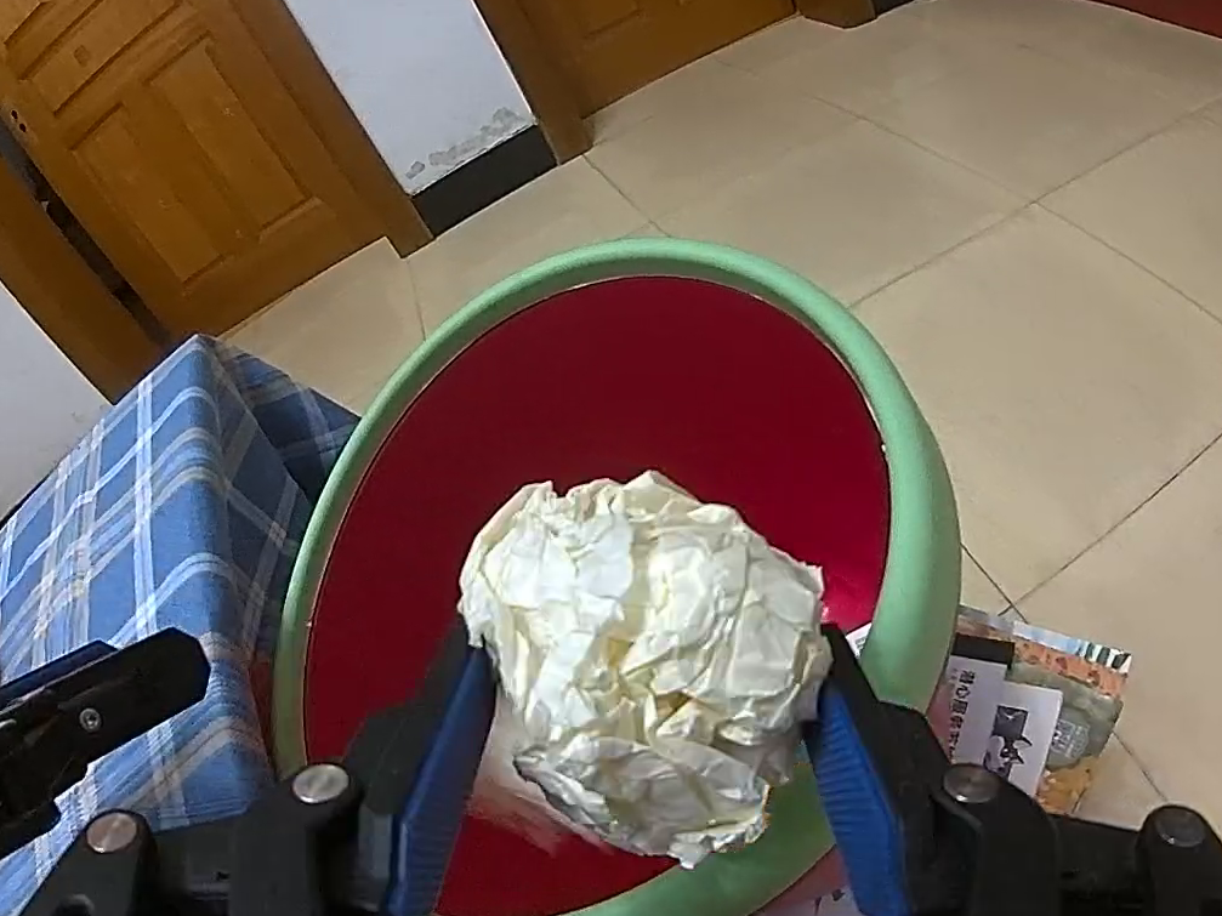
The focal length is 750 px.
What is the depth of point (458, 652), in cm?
10.6
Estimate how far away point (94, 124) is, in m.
1.425
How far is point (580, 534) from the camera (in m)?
0.107
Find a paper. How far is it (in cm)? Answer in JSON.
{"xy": [654, 642], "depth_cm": 9.3}
